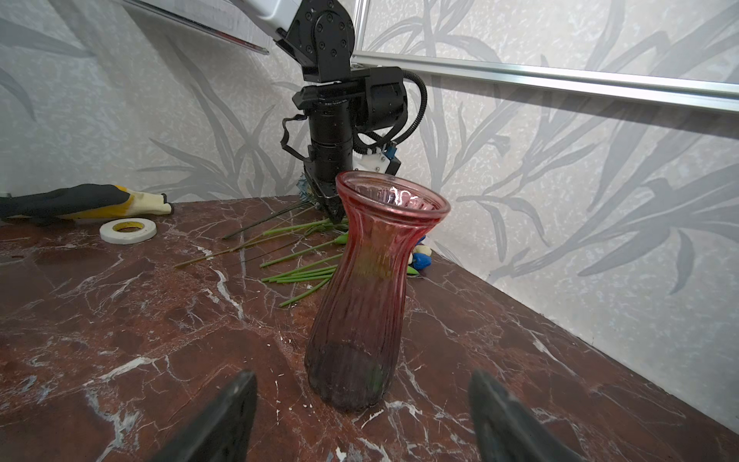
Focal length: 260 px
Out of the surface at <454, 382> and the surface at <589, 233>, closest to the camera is the surface at <454, 382>.
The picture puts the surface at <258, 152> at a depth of 74.7 centimetres.
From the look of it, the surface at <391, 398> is 29.8 centimetres from the camera.
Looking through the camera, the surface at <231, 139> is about 68.6 centimetres away.
